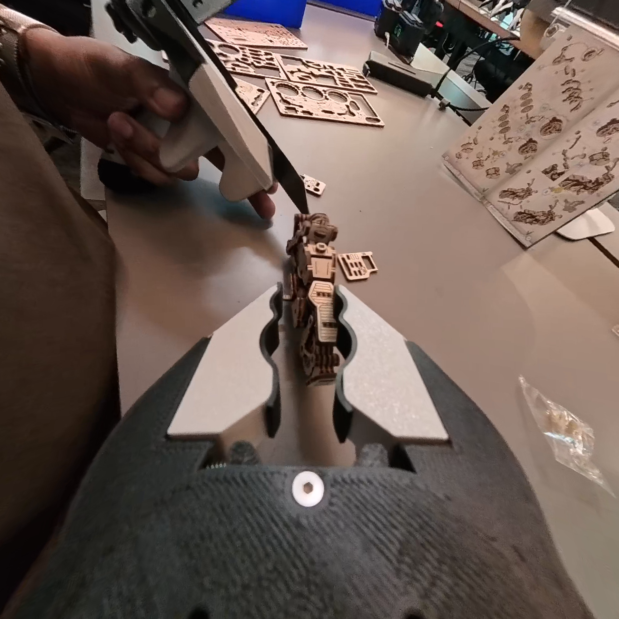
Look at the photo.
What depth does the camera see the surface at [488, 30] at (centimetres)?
146.5 centimetres

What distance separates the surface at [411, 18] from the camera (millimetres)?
584 millimetres

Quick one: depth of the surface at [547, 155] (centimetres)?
30.8 centimetres

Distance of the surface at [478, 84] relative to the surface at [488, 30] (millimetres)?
308 millimetres

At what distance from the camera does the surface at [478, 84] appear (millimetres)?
1740 millimetres

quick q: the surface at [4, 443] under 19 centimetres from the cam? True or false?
true

